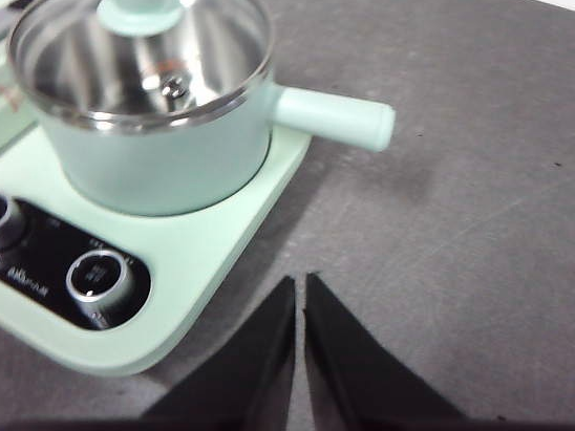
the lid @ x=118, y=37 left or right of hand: left
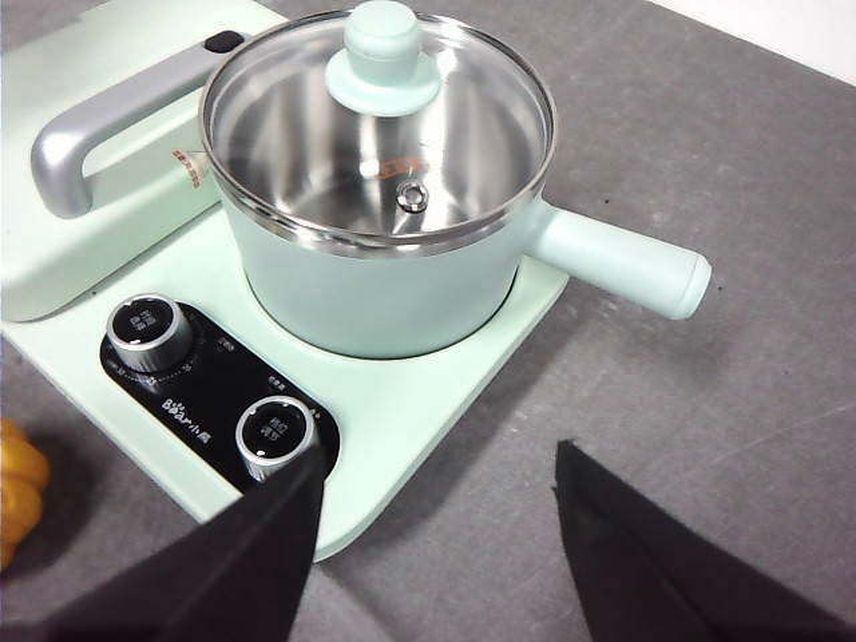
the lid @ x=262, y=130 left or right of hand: left
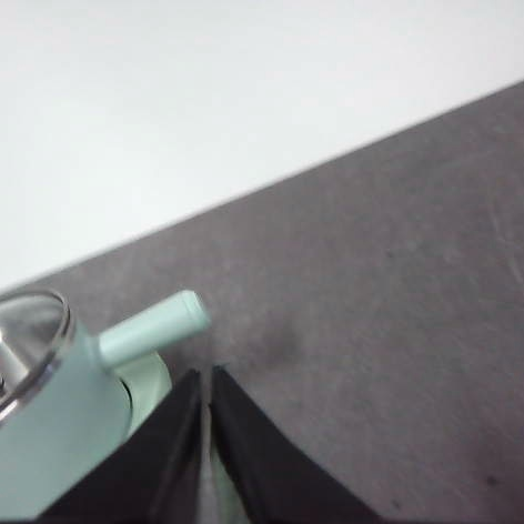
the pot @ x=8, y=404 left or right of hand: left
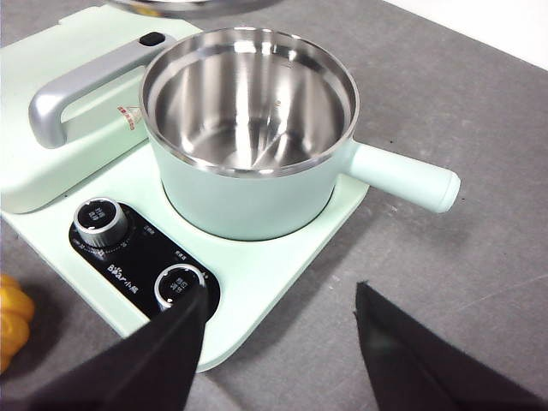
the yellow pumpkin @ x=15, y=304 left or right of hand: left
